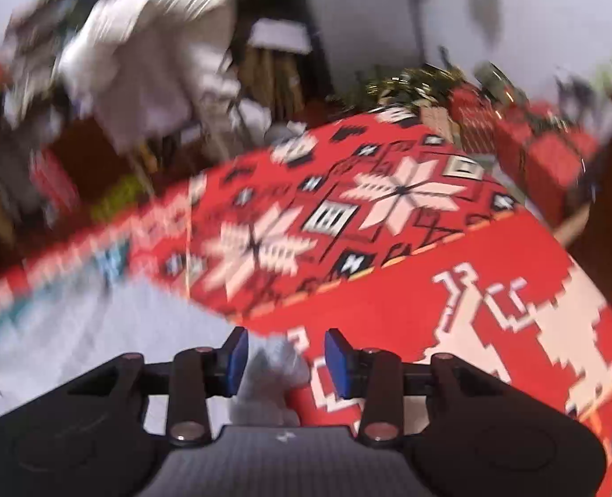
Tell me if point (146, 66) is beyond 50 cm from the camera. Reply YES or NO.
YES
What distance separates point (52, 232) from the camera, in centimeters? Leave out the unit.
157.6
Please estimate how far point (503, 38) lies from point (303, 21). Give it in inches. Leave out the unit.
35.5
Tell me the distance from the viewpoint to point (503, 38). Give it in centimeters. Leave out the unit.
90.7
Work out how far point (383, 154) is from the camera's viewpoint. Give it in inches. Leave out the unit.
11.8
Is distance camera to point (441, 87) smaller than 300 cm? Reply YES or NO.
YES
